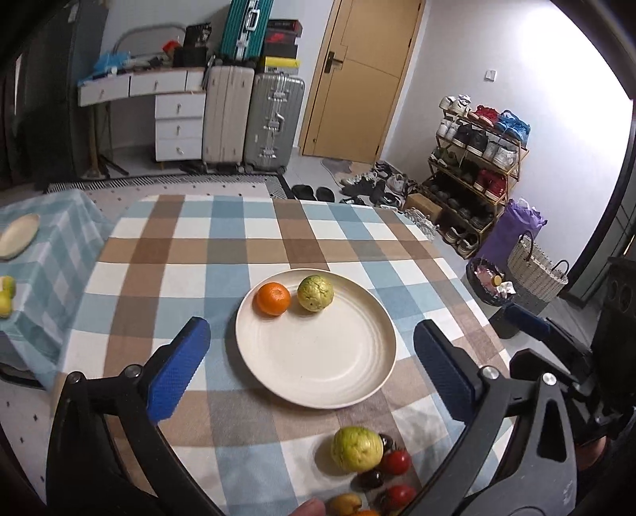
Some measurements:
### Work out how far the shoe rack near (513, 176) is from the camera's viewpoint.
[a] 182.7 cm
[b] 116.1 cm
[b] 116.1 cm

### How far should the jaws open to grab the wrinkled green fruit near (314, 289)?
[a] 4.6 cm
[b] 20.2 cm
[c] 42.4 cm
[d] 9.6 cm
[a] 4.6 cm

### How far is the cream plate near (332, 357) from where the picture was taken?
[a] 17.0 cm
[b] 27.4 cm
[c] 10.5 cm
[b] 27.4 cm

